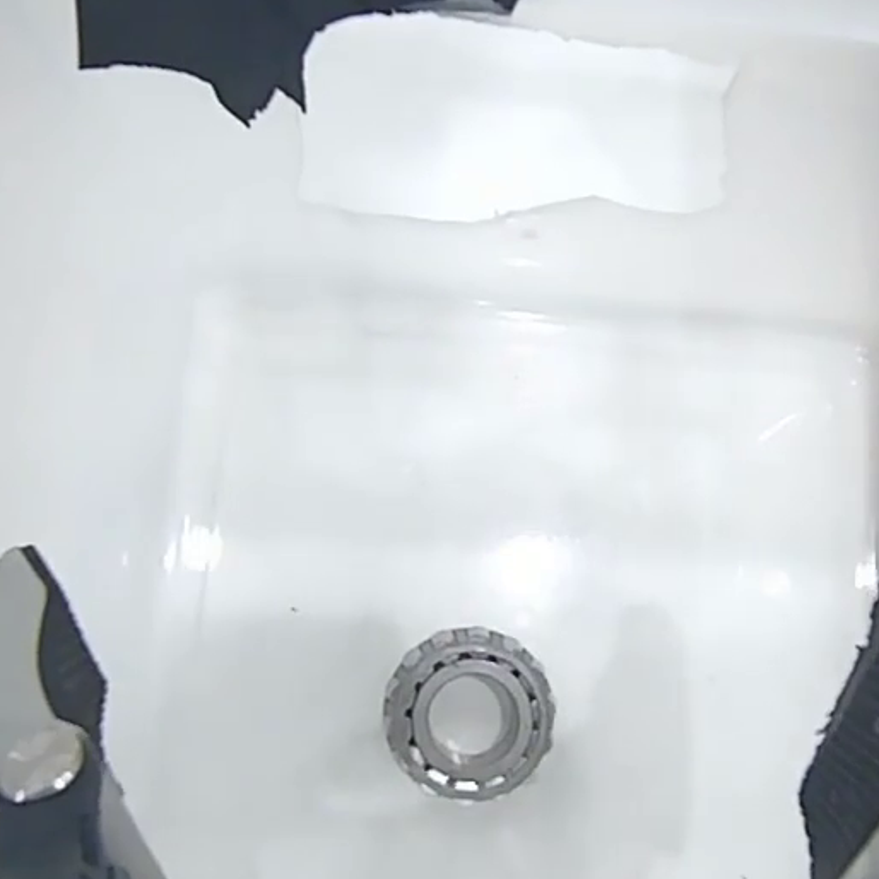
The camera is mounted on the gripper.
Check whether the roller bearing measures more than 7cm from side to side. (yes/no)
No.
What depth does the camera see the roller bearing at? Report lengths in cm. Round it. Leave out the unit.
18
